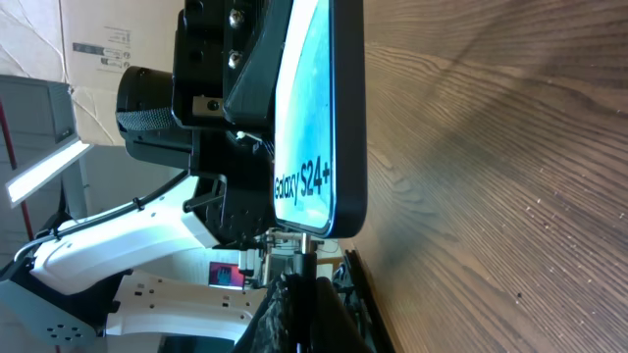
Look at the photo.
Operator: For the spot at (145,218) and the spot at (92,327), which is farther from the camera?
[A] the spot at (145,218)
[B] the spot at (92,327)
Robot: [B]
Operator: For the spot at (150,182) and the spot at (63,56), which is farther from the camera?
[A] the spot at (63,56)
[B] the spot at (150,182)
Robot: [B]
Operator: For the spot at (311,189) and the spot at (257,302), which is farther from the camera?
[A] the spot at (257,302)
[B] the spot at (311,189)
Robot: [A]
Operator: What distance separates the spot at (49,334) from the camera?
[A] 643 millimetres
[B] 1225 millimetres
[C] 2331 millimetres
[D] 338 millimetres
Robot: [D]
